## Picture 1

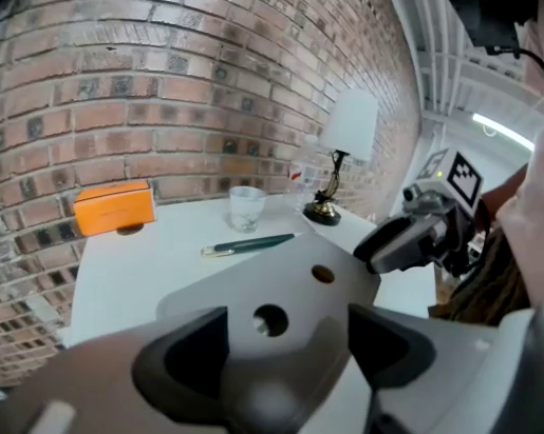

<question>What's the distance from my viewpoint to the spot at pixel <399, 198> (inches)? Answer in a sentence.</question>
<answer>That's 108.1 inches.</answer>
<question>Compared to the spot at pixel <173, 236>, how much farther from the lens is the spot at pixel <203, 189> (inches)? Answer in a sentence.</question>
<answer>The spot at pixel <203, 189> sits 6.6 inches further back.</answer>
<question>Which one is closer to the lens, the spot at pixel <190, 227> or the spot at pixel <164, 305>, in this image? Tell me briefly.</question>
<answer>Going with the spot at pixel <164, 305>.</answer>
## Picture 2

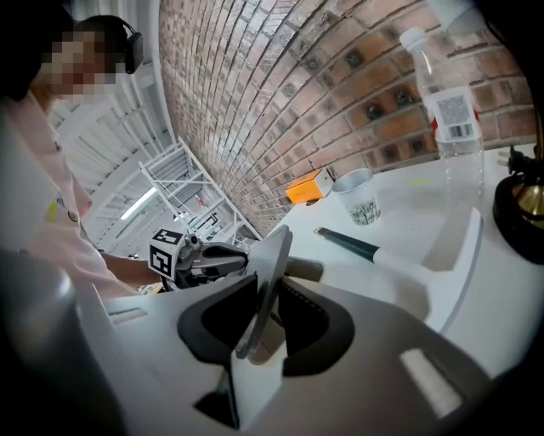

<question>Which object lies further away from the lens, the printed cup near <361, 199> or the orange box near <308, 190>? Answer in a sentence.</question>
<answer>The orange box is further away.</answer>
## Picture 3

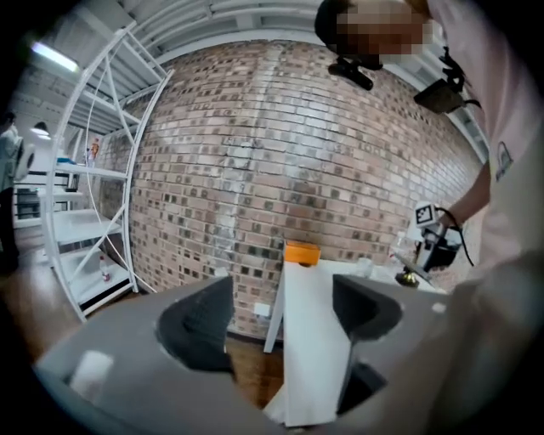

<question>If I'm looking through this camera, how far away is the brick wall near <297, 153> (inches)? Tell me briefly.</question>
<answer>Approximately 23.5 inches.</answer>
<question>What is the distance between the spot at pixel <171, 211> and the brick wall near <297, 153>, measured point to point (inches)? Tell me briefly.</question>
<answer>~31.3 inches</answer>
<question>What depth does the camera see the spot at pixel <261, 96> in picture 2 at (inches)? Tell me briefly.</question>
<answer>Depth: 14.7 inches.</answer>
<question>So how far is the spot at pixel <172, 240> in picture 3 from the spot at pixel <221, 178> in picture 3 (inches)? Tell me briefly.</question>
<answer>Best guess: 19.8 inches.</answer>
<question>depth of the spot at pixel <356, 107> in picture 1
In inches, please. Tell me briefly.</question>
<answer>13.1 inches from the camera.</answer>
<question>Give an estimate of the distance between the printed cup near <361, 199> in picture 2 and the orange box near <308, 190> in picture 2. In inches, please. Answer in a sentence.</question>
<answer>That's roughly 10.4 inches.</answer>
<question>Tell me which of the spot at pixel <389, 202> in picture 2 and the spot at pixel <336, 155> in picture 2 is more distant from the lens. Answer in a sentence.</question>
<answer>The farther one is the spot at pixel <336, 155> in picture 2.</answer>
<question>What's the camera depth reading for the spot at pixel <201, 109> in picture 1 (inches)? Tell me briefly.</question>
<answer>Approximately 13.7 inches.</answer>
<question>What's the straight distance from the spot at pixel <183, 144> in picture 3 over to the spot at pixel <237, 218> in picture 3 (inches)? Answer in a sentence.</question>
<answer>My estimate is 22.8 inches.</answer>
